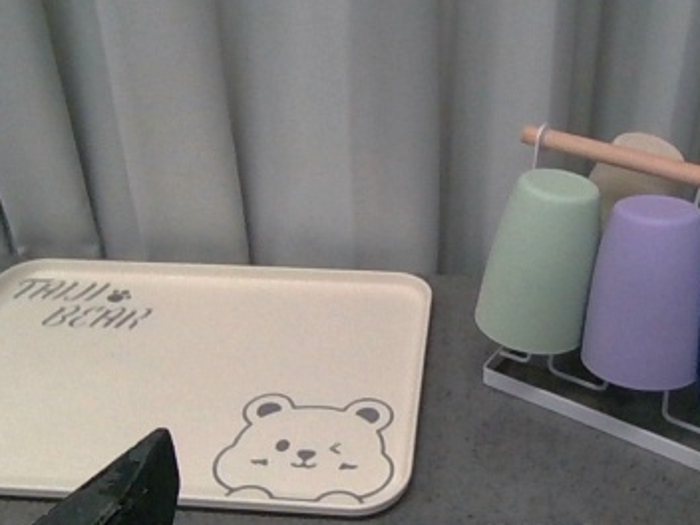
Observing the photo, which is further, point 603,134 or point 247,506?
point 603,134

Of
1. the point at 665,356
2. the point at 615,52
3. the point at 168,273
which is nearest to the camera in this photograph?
the point at 665,356

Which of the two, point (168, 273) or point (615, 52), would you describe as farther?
point (168, 273)

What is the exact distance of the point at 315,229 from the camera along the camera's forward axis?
72.1 cm

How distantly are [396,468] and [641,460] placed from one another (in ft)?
0.53

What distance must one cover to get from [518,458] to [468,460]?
3.3 centimetres

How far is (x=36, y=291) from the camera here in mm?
723

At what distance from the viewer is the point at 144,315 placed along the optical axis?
0.68 meters

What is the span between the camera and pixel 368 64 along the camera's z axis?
628 millimetres

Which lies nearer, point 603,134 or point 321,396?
point 321,396

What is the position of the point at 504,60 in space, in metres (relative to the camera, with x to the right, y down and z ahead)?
(0.125, -0.163, 0.633)

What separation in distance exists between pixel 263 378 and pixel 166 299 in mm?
153

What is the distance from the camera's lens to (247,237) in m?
0.75

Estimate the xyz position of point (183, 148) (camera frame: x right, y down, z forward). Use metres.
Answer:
(-0.140, -0.097, 0.691)

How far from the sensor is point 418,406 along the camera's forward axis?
22.23 inches

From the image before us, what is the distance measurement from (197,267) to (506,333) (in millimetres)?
321

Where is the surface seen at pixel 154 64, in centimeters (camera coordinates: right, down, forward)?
(-15.5, -15.8, 65.1)

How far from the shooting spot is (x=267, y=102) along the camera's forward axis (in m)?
0.67

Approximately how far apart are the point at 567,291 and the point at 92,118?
446 mm

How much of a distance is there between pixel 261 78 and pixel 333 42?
0.08 meters

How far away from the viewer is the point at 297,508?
478 mm

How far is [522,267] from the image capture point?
1.653ft

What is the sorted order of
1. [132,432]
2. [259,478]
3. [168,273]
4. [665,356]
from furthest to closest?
[168,273] → [132,432] → [259,478] → [665,356]
